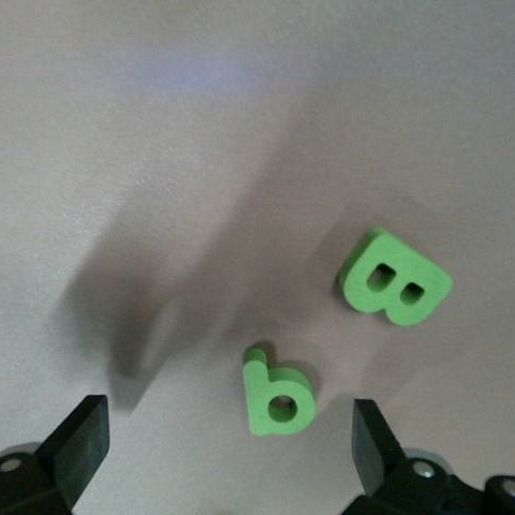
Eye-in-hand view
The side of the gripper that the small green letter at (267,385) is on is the right.
